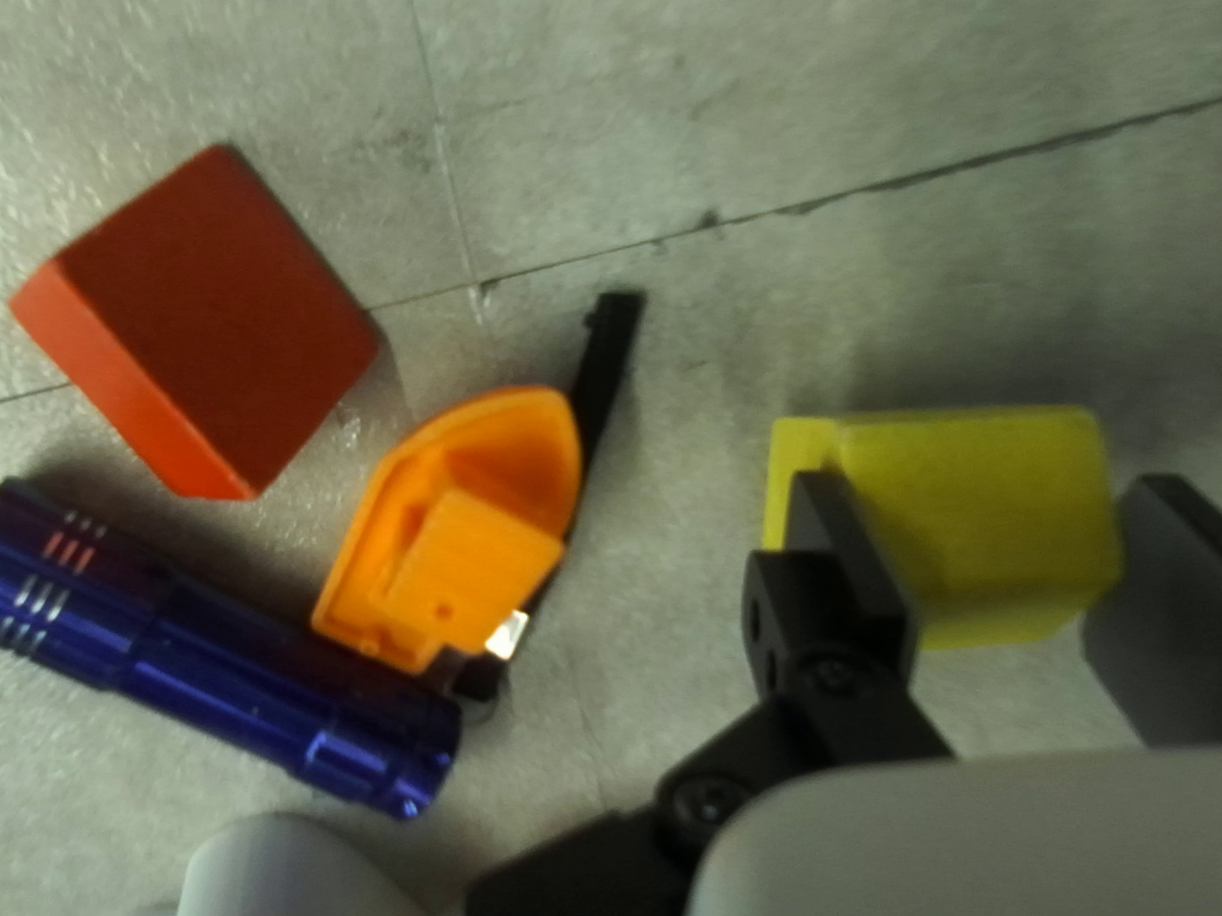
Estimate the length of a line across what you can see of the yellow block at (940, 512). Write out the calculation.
Physical span ~ 3.6 cm
Edges: (935, 411), (947, 649)
Span in pixels = sqrt((947 - 935)**2 + (649 - 411)**2) = 238 px
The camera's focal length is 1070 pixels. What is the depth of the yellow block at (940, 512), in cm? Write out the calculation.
Distance from the camera = focal length * physical span / span in pixels = 1070 * 3.6 / 238 = 16.2 cm
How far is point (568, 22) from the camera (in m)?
0.162
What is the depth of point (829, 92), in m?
0.172
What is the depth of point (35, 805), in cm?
20.3
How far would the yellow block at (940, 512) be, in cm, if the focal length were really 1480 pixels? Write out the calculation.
Distance from the camera = focal length * physical span / span in pixels = 1480 * 3.6 / 238 = 22.4 cm
